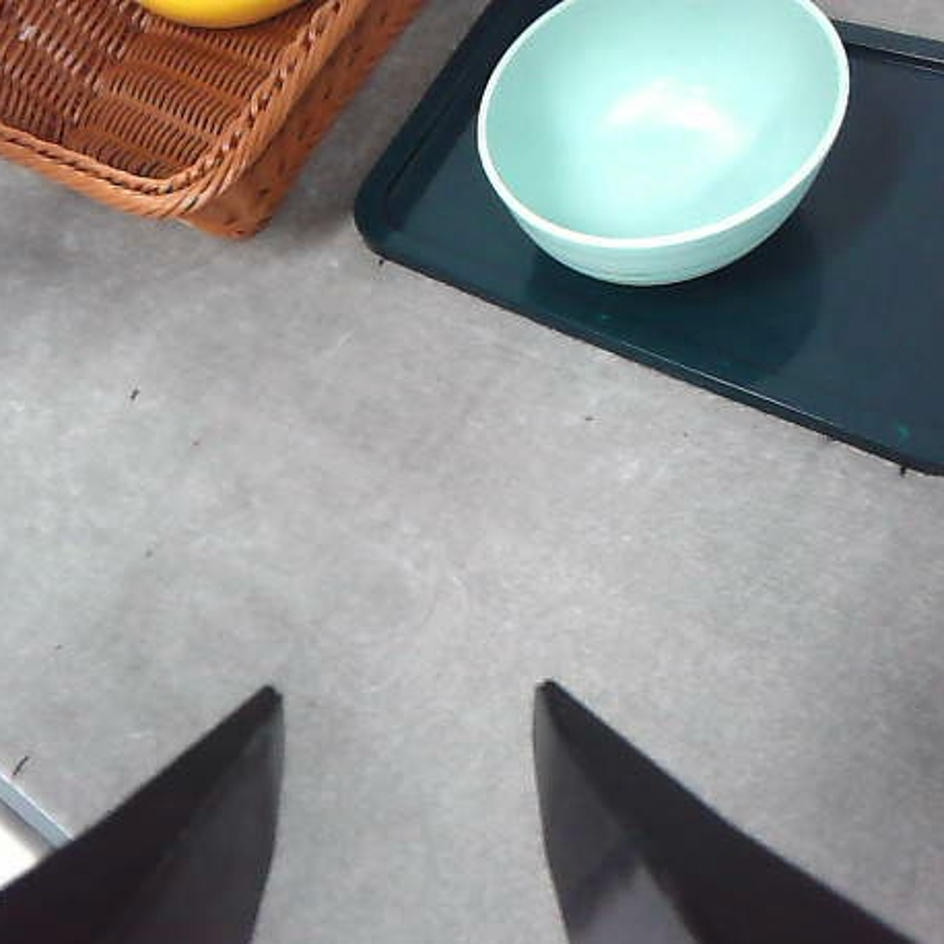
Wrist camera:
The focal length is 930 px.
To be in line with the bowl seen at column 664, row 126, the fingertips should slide 10 centimeters right.
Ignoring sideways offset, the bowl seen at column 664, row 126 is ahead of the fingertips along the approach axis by 29 centimeters.
